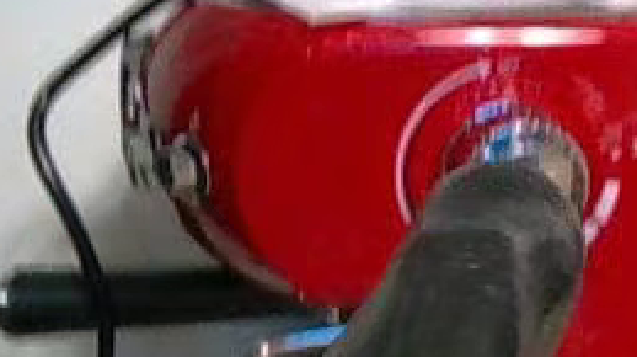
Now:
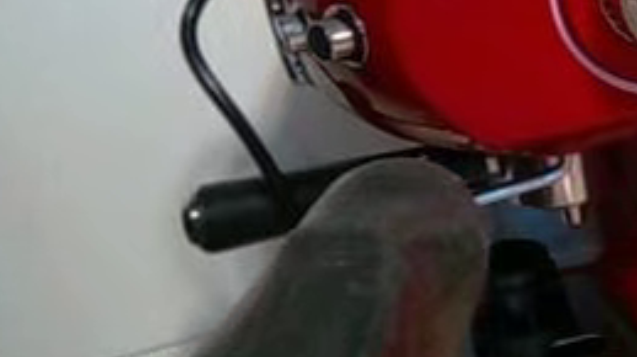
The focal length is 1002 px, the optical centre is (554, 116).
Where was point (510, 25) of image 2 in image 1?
[352, 190]
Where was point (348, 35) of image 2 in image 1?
[192, 167]
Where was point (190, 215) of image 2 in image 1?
out of view
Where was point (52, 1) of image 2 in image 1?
out of view
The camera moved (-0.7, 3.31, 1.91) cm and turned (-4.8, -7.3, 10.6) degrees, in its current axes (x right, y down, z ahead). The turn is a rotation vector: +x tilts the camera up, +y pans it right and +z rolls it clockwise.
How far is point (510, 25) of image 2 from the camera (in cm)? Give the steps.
In image 1: (352, 190)
Lens distortion: small
With the camera's turn undone = (352, 190) rotated by (4.8, 7.3, -10.6) degrees = (491, 129)
Disparity in y = 129 - 25 = 104 px
Pixels from centre = 129 - 116 = 13 px
Depth = (focal length * move down - pixels from centre * move ahead) / disparity = (1002 * 3.31 - 13 * 1.91) / 104 = (3316.62 - 24.83) / 104 = 3291.79 / 104 = 31.7 cm
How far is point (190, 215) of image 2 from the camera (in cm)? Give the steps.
In image 1: out of view, so can't triangulate
Depth by eye ≈ 41.6 cm
